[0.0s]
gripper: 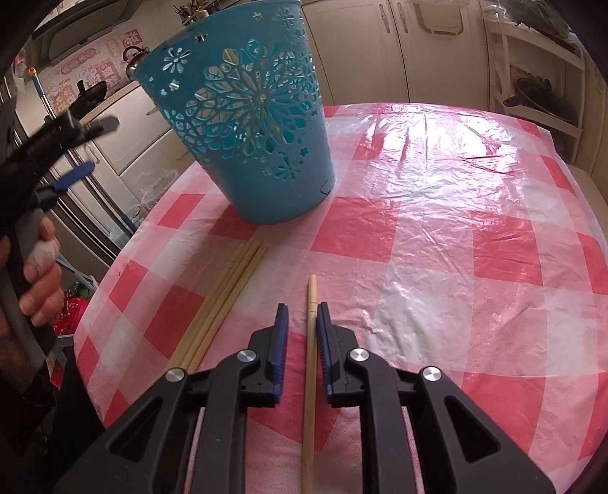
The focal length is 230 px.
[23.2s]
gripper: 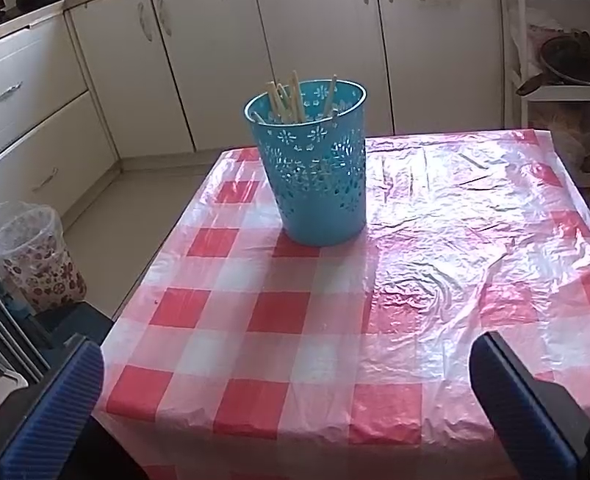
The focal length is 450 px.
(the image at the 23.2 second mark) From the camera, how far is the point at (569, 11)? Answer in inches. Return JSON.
{"estimate_in": 39.4}
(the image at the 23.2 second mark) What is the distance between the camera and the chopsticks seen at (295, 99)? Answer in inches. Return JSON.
{"estimate_in": 19.9}
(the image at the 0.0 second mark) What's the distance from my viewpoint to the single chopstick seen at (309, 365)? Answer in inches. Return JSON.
{"estimate_in": 4.5}
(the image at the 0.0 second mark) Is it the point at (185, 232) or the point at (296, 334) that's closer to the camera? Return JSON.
{"estimate": "point at (296, 334)"}
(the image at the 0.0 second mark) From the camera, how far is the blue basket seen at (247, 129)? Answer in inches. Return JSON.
{"estimate_in": 4.8}
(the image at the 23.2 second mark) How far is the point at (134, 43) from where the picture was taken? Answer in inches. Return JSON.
{"estimate_in": 56.7}
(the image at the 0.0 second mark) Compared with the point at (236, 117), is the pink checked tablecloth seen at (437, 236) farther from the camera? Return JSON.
{"estimate": true}
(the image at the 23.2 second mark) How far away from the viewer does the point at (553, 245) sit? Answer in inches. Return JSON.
{"estimate_in": 17.1}
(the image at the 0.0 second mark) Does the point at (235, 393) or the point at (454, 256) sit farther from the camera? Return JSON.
{"estimate": "point at (454, 256)"}
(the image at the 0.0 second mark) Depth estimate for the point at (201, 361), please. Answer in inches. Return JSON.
{"estimate_in": 5.2}
